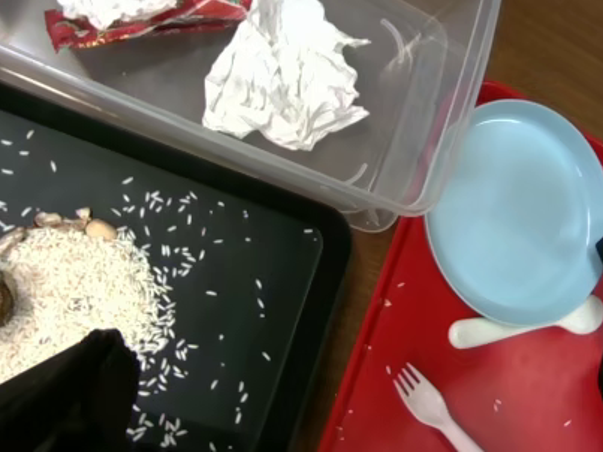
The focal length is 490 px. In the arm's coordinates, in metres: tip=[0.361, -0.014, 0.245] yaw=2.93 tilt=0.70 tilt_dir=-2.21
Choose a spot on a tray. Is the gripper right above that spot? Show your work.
Tray: at (515, 383)
Going straight down, the gripper lands at: (243, 290)
Error right in the image ≈ 0.220 m
Error up in the image ≈ -0.076 m
Image right, in the arm's axes = (cos(yaw), sin(yaw)) = (cos(2.93), sin(2.93)) = (-0.978, 0.210)
Image up, in the arm's axes = (-sin(yaw), cos(yaw)) = (-0.210, -0.978)
Move = error right × image right + error up × image up = 0.220 × (-0.978, 0.210) + (-0.076) × (-0.210, -0.978) = (-0.199, 0.121) m
Goal = tip + move = (0.361, -0.014) + (-0.199, 0.121) = (0.162, 0.107) m
Distance to move = √((-0.199)² + 0.121²) = 0.233 m
Lined up (within 0.02 m)? 0.233 ≥ 0.02, so no
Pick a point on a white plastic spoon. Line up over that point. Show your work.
White plastic spoon: at (476, 331)
Going straight down, the gripper lands at: (243, 290)
Error right in the image ≈ 0.180 m
Error up in the image ≈ -0.032 m
Image right, in the arm's axes = (cos(yaw), sin(yaw)) = (cos(2.93), sin(2.93)) = (-0.978, 0.210)
Image up, in the arm's axes = (-sin(yaw), cos(yaw)) = (-0.210, -0.978)
Move = error right × image right + error up × image up = 0.180 × (-0.978, 0.210) + (-0.032) × (-0.210, -0.978) = (-0.169, 0.069) m
Goal = tip + move = (0.361, -0.014) + (-0.169, 0.069) = (0.192, 0.055) m
Distance to move = √((-0.169)² + 0.069²) = 0.183 m
Already lined up (within 0.02 m)? 0.183 ≥ 0.02, so no
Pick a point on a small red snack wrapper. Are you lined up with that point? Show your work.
Small red snack wrapper: at (210, 11)
Going straight down, the gripper lands at: (243, 290)
Error right in the image ≈ -0.034 m
Error up in the image ≈ 0.184 m
Image right, in the arm's axes = (cos(yaw), sin(yaw)) = (cos(2.93), sin(2.93)) = (-0.978, 0.210)
Image up, in the arm's axes = (-sin(yaw), cos(yaw)) = (-0.210, -0.978)
Move = error right × image right + error up × image up = -0.034 × (-0.978, 0.210) + 0.184 × (-0.210, -0.978) = (-0.005, -0.187) m
Goal = tip + move = (0.361, -0.014) + (-0.005, -0.187) = (0.356, -0.201) m
Distance to move = √((-0.005)² + (-0.187)²) = 0.187 m
Lined up (within 0.02 m)? 0.187 ≥ 0.02, so no
